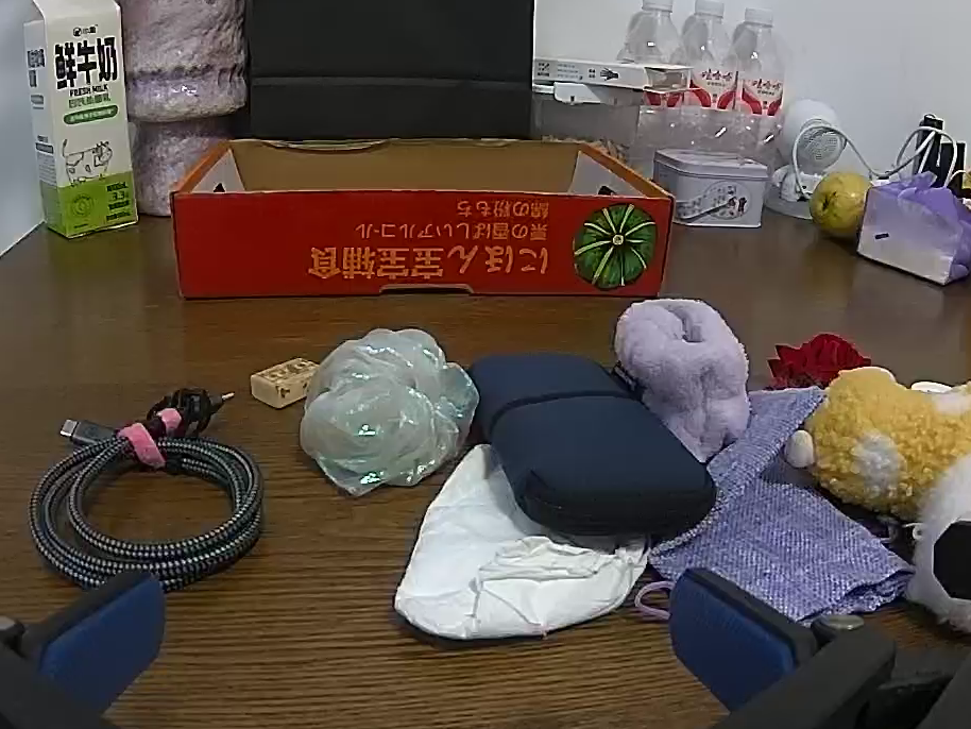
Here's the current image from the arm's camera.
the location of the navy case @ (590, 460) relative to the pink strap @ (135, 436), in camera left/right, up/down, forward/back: 17.4 cm to the right, 0.5 cm down and 3.9 cm back
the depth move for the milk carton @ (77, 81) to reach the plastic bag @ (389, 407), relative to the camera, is closer
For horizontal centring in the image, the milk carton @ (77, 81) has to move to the right.
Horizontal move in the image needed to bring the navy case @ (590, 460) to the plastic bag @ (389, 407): left.
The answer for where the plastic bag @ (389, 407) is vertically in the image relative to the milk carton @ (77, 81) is down.
